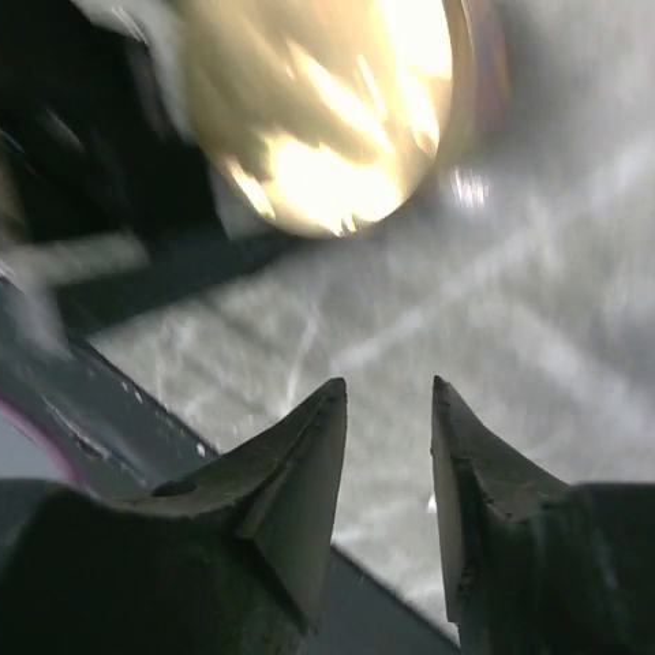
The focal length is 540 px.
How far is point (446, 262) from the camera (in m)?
0.210
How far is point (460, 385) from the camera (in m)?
0.229
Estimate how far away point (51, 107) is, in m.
0.148
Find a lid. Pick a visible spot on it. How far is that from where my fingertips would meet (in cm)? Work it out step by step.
Where the fingertips would meet: at (386, 391), depth ≈ 14.9 cm
Lid: at (328, 109), depth ≈ 13.2 cm
Ahead = object depth - fingertip depth = 13.2 - 14.9 = -1.7 cm
Right of the fingertips ≈ -1.4 cm
Down from the fingertips ≈ -7.1 cm
Distance = √(ahead² + right² + down²) = √((-1.7)² + (-1.4)² + (-7.1)²) = 7.4 cm
